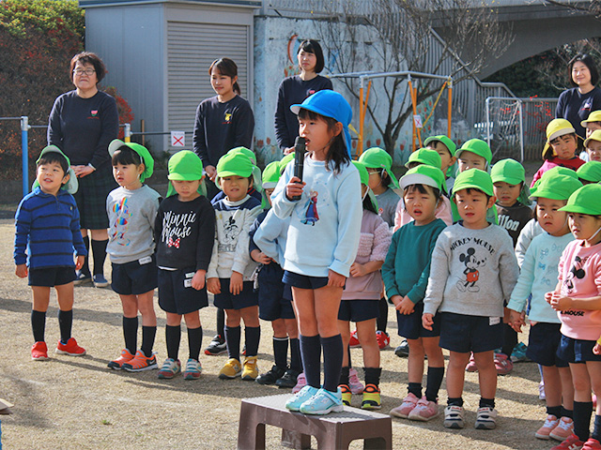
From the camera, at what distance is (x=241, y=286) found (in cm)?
571

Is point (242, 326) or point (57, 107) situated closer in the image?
point (242, 326)

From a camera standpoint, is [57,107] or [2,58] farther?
[2,58]

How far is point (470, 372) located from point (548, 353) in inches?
54.6

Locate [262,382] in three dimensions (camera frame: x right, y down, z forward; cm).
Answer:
(-26, 106, 567)

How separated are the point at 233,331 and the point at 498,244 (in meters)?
2.08

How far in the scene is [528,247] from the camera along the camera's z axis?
15.8 ft

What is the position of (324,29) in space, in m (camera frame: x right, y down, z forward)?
(0.63, -5.13, 22.06)

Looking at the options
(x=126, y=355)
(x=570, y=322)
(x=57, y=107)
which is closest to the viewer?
(x=570, y=322)

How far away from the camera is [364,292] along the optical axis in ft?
17.4

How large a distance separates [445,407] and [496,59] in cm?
1978

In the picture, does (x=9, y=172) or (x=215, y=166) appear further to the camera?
(x=9, y=172)

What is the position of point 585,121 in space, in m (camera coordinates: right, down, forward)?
(2.42, -0.88, 7.16)

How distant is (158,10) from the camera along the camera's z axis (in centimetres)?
1873

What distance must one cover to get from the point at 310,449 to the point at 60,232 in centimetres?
274

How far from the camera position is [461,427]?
4777 millimetres

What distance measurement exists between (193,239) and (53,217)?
1.19 meters

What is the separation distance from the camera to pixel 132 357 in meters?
6.02

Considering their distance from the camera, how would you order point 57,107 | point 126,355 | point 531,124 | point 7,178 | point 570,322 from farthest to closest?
point 531,124
point 7,178
point 57,107
point 126,355
point 570,322

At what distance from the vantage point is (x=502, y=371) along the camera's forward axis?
5.86m

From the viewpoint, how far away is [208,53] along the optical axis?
64.5ft

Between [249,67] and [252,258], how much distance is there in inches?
602

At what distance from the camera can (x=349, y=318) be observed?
17.4ft
